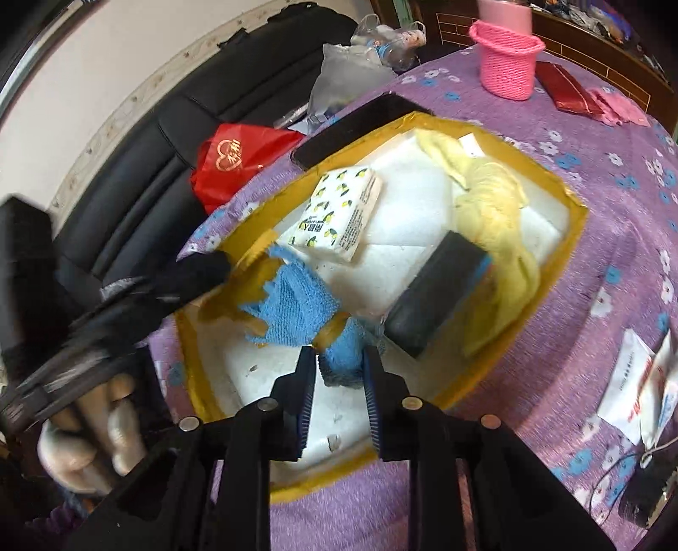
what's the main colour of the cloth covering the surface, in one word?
purple
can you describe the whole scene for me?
a shallow yellow-rimmed tray with a white inside holds a few cloths, a small printed packet and a dark block. black gripper jaws reach in from the bottom of the view, near a bunched-up blue cloth. around the tray there's a red bag, a pink woven holder and some other bits and pieces, with a black padded seat behind.
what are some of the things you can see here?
blue cloth, yellow cloth, lemon-print packet, dark block, red bag
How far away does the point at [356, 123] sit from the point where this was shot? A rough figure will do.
About 25 centimetres from the camera.
